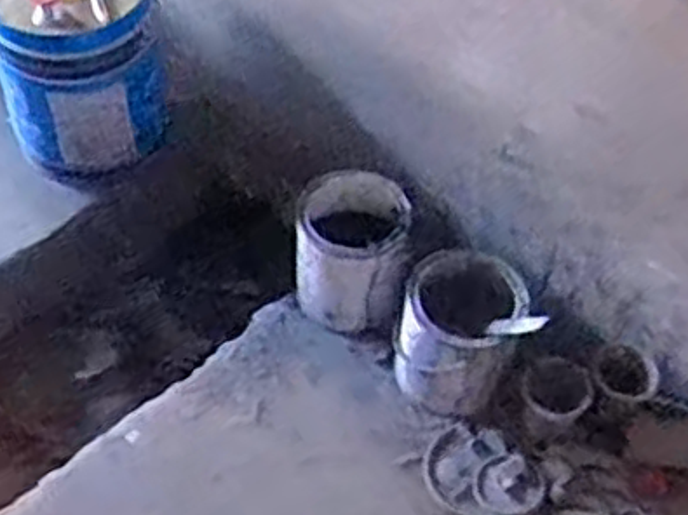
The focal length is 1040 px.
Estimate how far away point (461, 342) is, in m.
1.438
